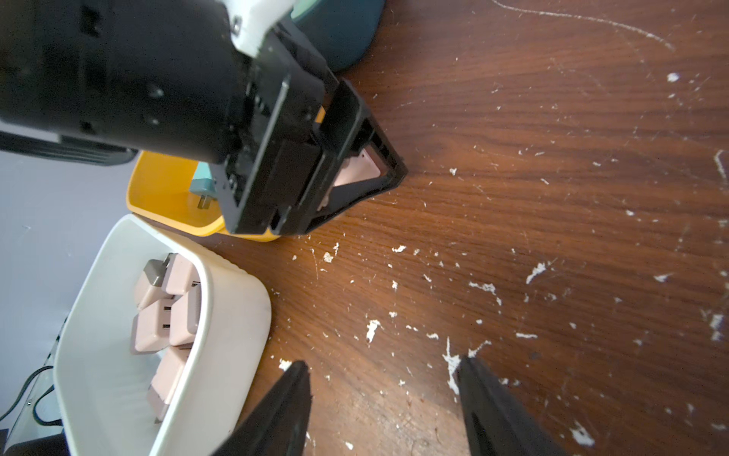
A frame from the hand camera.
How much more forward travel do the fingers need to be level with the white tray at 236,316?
about 78 millimetres

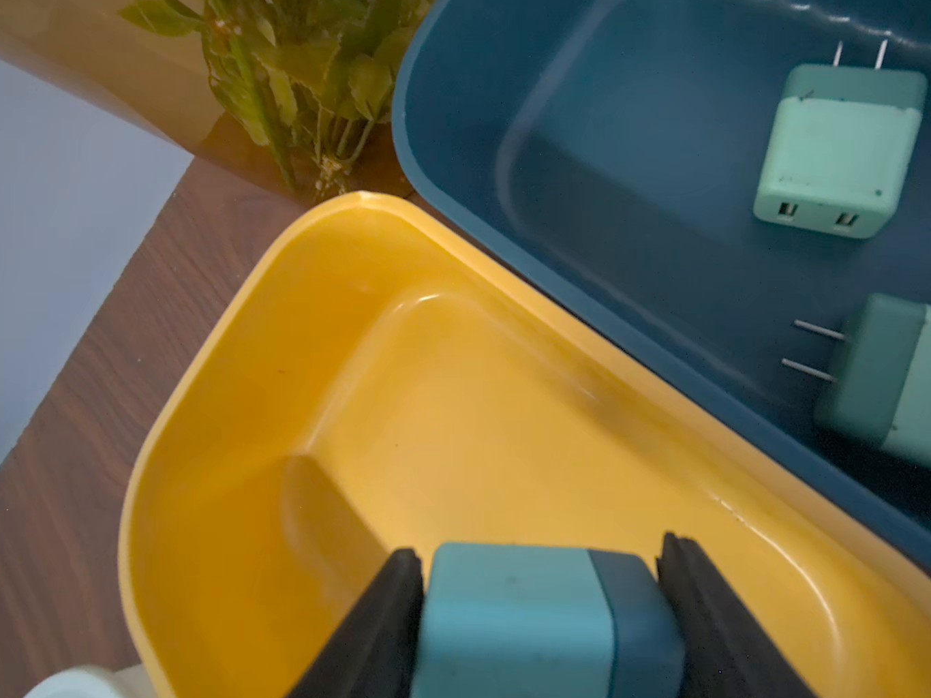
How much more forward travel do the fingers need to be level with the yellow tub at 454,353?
about 120 millimetres

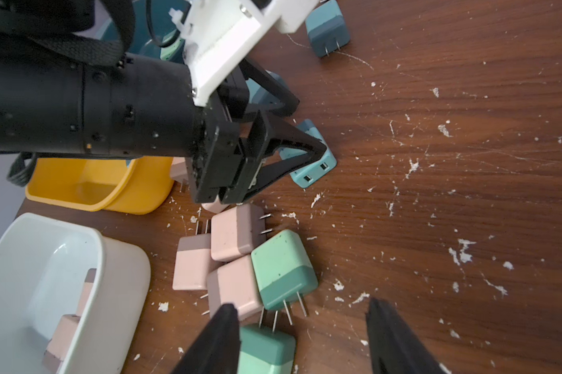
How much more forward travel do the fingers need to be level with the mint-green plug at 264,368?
about 48 millimetres

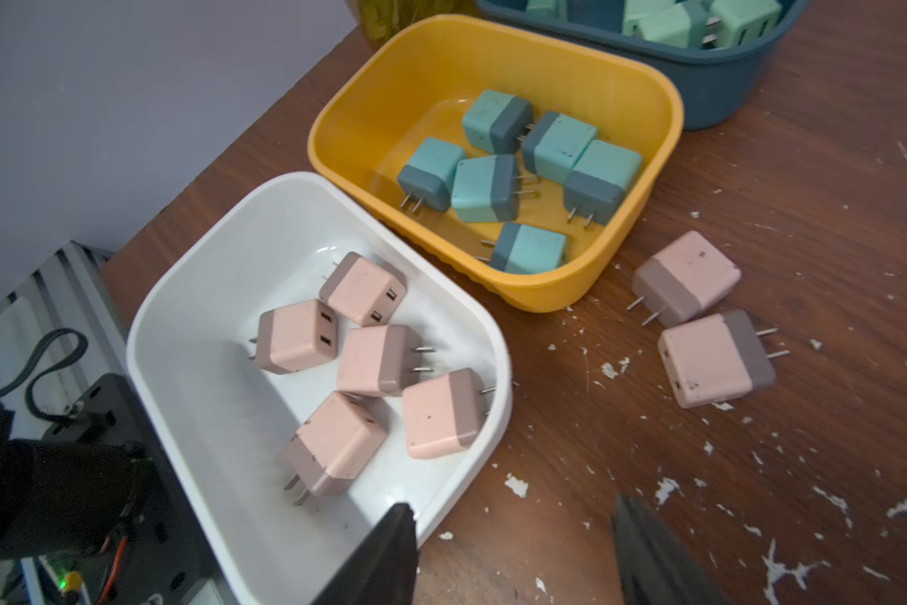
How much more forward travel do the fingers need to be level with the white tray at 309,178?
about 207 millimetres

